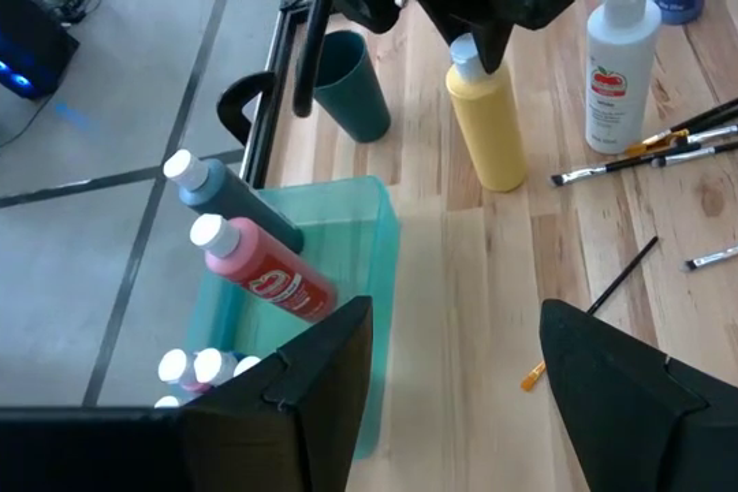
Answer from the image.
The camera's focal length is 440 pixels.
The width of the yellow-orange bottle at pixel [481, 96] is 0.045 m.
In this photo, of the yellow-orange bottle at pixel [481, 96] and the dark round cup at pixel [349, 94], the more distant one is the dark round cup.
